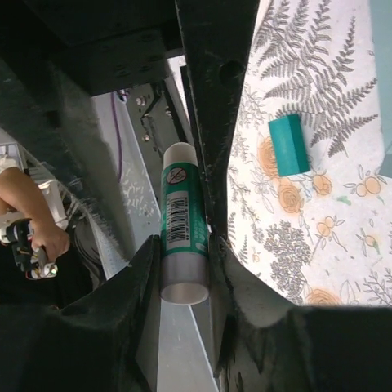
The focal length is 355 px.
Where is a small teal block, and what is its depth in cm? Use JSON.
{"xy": [288, 145], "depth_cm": 29.6}
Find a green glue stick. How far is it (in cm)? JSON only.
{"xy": [185, 216], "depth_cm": 14.1}
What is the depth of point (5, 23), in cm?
8.8
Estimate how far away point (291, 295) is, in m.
0.35
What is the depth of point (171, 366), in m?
0.67
